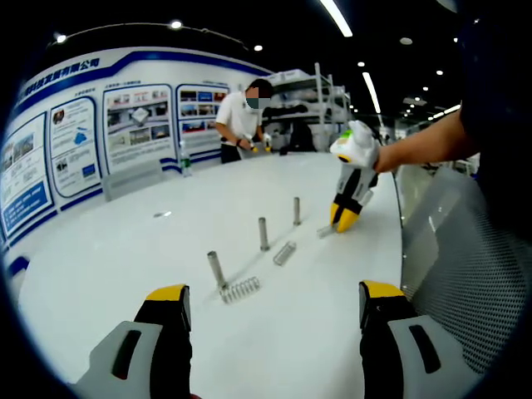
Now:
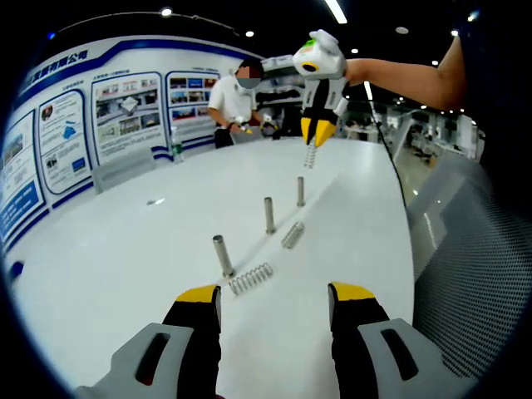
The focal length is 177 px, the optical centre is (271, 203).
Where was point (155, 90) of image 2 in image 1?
[165, 102]
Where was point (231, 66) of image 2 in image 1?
[240, 81]
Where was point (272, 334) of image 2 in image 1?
[253, 341]
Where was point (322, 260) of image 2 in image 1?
[308, 278]
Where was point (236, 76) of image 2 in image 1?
[245, 95]
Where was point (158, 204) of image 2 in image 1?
[164, 217]
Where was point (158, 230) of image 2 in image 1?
[162, 242]
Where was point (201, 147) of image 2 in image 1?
[209, 161]
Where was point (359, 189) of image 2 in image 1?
hidden
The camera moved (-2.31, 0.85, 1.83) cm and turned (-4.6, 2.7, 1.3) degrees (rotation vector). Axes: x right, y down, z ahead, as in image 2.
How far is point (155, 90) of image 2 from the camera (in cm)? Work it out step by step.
In image 1: (165, 102)
Lens distortion: too large to triangulate
Estimated depth ~ 145.1 cm
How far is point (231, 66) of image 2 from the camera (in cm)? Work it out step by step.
In image 1: (240, 81)
Lens distortion: too large to triangulate
Estimated depth ~ 223.4 cm
